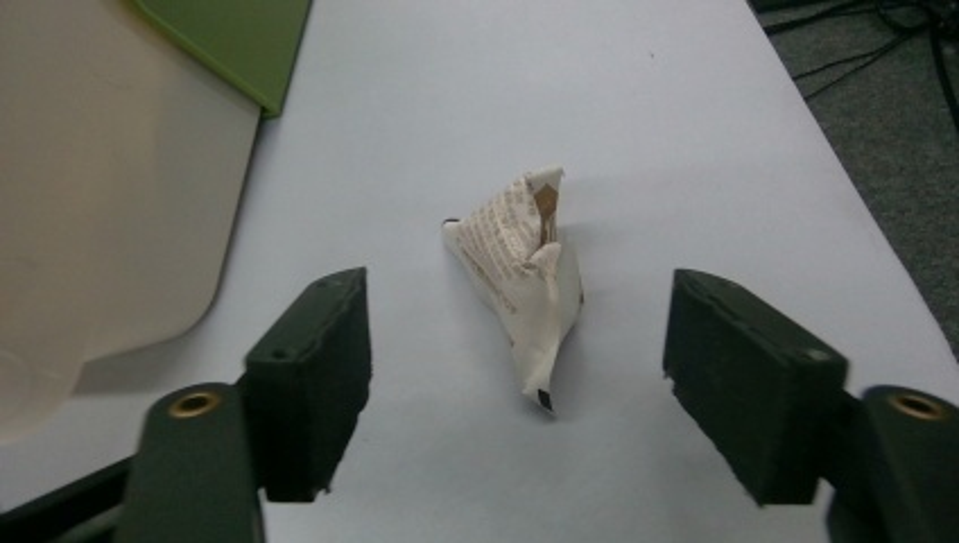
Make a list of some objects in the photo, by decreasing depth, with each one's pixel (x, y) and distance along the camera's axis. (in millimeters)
- green plastic lid: [249, 44]; 178 mm
- white plastic bin: [123, 157]; 125 mm
- crumpled paper: [512, 250]; 114 mm

